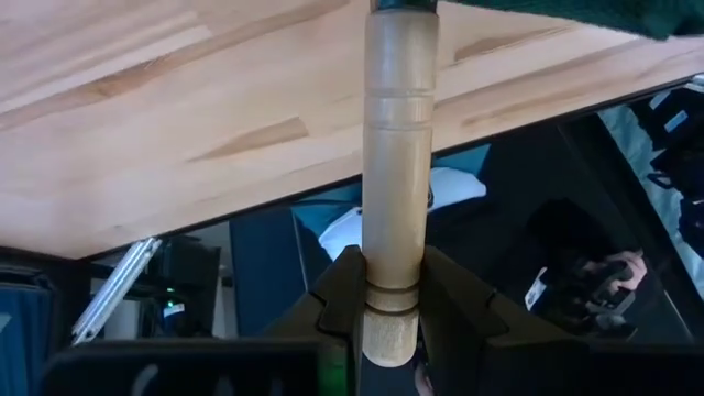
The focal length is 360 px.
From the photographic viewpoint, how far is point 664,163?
615 millimetres

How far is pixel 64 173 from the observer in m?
0.287

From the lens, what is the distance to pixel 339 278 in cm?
7.8

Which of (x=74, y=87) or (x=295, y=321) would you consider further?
(x=74, y=87)

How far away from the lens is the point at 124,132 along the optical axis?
10.24 inches

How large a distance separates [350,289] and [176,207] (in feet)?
1.204

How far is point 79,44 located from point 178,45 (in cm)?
4.9

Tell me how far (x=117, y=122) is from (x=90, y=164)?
6.3 cm

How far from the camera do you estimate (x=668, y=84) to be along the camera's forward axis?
1.273ft

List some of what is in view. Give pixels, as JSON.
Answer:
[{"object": "bag", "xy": [572, 13]}]

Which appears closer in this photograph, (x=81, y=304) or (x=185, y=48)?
(x=185, y=48)

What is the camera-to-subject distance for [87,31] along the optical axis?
184mm

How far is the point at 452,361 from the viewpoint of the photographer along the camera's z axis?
0.068 m

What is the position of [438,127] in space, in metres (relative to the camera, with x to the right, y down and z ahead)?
(0.084, -0.074, 0.356)

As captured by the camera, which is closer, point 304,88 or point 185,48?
point 185,48

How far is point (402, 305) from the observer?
0.094 meters

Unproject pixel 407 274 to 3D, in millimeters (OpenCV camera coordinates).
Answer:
(14, 19, 91)

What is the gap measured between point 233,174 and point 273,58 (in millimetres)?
152
